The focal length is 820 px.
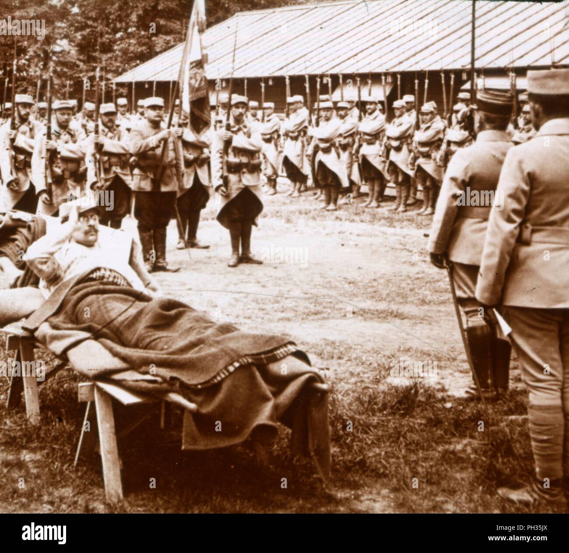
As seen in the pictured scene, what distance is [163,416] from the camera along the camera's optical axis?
4.45 meters

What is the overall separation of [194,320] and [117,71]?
16.9 metres

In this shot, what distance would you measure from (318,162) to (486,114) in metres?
11.3

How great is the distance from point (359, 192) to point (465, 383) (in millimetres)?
12171

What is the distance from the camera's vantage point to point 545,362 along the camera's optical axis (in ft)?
11.4

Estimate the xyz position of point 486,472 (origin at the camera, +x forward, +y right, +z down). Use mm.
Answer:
(3906, 966, 936)

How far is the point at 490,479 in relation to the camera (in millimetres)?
3857

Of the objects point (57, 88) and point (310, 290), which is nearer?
point (310, 290)

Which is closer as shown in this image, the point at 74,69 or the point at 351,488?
the point at 351,488

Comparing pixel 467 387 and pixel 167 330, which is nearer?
pixel 167 330

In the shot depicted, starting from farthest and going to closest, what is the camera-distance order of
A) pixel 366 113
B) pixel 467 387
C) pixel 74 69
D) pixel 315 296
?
pixel 366 113 → pixel 74 69 → pixel 315 296 → pixel 467 387

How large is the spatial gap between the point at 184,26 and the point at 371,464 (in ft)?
21.3

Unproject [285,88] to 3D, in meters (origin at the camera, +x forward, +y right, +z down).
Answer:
(19.80, 0.02, -4.56)

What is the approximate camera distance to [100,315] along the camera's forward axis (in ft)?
14.1

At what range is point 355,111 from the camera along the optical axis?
16.3 m

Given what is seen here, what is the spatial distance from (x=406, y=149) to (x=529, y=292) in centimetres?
1178

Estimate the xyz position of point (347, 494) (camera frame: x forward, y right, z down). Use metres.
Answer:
(3.82, 0.29, 1.02)

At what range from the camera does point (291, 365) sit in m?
3.69

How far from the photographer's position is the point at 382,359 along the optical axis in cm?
593

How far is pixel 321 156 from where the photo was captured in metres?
15.8

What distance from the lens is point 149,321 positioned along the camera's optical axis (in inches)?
159

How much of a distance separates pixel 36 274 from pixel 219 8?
28.4 ft

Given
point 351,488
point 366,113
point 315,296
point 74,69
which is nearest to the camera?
point 351,488
